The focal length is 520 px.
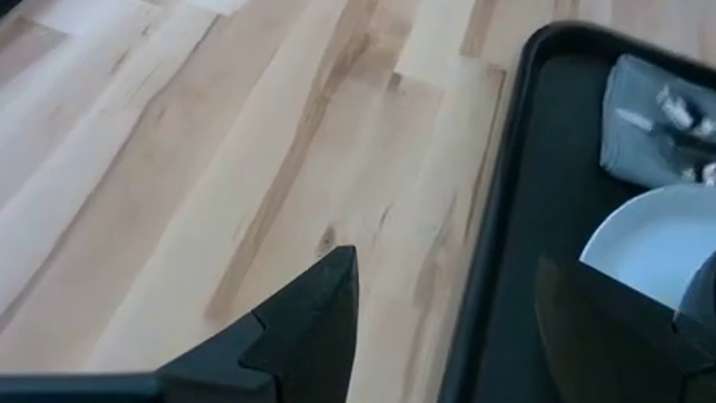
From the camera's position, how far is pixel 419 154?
36.6 centimetres

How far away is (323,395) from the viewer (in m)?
0.08

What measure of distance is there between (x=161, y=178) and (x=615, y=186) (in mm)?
319

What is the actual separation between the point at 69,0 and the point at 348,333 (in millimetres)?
411

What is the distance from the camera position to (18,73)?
36.0 cm

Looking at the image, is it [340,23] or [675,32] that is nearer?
[340,23]

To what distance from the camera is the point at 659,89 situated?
16.13 inches

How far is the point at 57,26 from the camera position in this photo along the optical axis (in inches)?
15.11

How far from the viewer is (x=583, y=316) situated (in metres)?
0.08

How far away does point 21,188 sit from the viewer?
12.62 inches

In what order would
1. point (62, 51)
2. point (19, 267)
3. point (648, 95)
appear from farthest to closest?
point (648, 95)
point (62, 51)
point (19, 267)

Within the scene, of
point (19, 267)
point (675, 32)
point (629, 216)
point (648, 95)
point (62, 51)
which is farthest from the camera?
point (675, 32)

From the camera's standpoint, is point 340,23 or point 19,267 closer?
point 19,267

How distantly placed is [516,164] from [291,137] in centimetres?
16.2

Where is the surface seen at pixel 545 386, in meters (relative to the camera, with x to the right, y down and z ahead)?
(0.109, 0.107, 0.294)

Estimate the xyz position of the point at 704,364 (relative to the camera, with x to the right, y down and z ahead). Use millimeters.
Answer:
(41, 19, 58)

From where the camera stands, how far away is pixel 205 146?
34.8cm

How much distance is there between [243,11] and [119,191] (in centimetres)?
17.8

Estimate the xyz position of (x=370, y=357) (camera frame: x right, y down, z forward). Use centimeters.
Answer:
(0.8, 8.8, 29.4)

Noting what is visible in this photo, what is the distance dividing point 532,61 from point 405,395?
0.28 meters

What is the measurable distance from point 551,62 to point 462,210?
17.6 centimetres

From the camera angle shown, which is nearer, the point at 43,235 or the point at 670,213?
the point at 43,235

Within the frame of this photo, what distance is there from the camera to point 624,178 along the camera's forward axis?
369 millimetres
